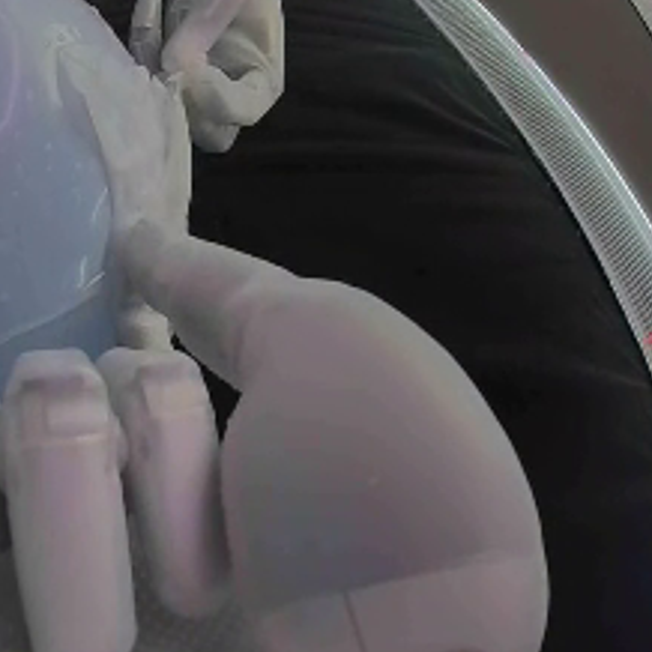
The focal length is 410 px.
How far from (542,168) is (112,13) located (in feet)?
5.58

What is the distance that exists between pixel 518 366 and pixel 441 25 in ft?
4.72

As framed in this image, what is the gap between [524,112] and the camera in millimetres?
1521

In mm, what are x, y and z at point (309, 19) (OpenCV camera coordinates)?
(-27, -954, 1410)

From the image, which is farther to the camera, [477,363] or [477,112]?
[477,112]

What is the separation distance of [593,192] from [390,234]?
3.006 ft

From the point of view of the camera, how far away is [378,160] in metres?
1.17

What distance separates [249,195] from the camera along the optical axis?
3.113ft

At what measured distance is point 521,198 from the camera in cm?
138.1

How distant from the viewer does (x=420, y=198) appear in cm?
116.8

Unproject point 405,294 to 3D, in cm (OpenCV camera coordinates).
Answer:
(19.5, -6.1, 99.4)

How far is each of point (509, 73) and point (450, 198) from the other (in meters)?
0.74

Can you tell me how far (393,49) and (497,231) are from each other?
75.2cm

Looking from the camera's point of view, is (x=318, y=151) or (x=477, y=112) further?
(x=477, y=112)

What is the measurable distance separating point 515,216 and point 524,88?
537mm

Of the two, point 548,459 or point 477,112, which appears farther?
point 477,112

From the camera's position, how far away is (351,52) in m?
1.39

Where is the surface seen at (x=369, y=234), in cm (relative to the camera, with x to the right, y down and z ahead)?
(11.4, -18.6, 103.4)

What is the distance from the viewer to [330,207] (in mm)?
1025

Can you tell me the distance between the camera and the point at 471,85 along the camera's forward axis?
1.62 metres

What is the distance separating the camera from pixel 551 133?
1439mm
